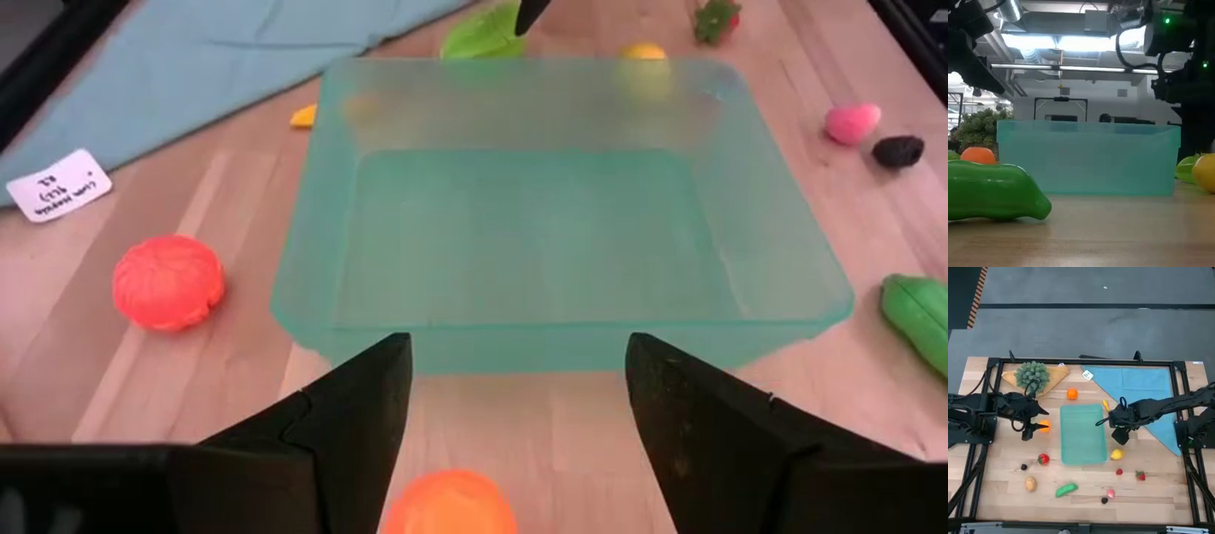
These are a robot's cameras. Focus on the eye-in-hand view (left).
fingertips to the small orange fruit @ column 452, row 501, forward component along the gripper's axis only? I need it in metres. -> Around 0.046 m forward.
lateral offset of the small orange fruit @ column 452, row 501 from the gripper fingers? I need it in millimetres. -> Looks like 20 mm left.
